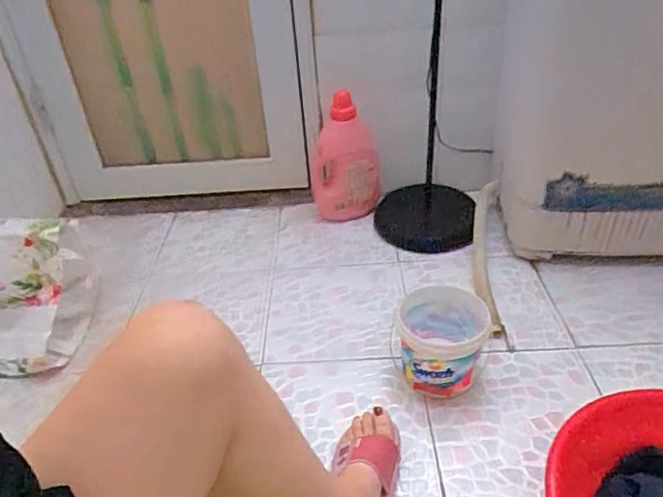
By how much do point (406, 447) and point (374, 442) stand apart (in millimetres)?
86

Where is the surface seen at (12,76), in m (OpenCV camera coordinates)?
(-0.670, -0.361, 1.134)

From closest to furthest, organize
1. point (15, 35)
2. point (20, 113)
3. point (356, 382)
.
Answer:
point (356, 382), point (15, 35), point (20, 113)

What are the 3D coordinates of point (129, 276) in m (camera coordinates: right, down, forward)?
(-0.435, 0.059, 1.162)

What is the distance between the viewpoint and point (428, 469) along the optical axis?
81.5cm

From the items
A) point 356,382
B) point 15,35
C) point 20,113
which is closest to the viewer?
point 356,382

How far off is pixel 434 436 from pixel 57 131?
3.388ft

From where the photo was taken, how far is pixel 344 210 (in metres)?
1.302

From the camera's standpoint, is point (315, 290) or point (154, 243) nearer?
point (315, 290)

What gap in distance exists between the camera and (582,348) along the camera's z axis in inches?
39.06

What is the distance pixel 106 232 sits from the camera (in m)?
1.218

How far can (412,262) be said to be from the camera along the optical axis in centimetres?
120.2

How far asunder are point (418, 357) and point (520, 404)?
19.1 centimetres

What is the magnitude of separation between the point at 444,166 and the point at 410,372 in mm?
628

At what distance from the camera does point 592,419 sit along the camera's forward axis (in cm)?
72.4

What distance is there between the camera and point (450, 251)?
1231mm

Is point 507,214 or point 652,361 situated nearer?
point 652,361

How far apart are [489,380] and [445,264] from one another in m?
0.322

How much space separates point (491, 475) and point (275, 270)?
0.612 meters

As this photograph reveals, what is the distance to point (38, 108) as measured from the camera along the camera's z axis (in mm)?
1181

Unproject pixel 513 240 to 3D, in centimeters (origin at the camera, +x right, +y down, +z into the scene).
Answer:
(40.1, -1.8, 119.1)

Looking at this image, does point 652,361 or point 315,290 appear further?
point 315,290

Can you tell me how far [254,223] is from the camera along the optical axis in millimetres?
1314
